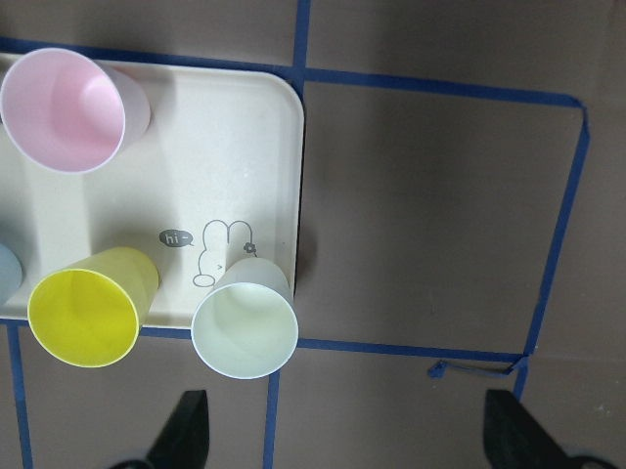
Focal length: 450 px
[request] Tell me the distance from the camera to the spot at pixel (353, 419). [cm]
[reply] The distance between the lens and the spot at pixel (353, 419) is 45.2 cm.
[request] Need depth of the spot at pixel (148, 136) from the camera. [cm]
[reply] In camera coordinates, the spot at pixel (148, 136) has a depth of 36.4 cm.
[request] Length of the straight line joining the spot at pixel (353, 419) and the spot at pixel (399, 330), in cm?
[reply] The spot at pixel (399, 330) lies at a distance from the spot at pixel (353, 419) of about 10.7 cm.
[request] How far does the spot at pixel (420, 256) lie from the point of view of this shot, in cm?
[reply] From the viewpoint of this photo, the spot at pixel (420, 256) is 40.3 cm away.
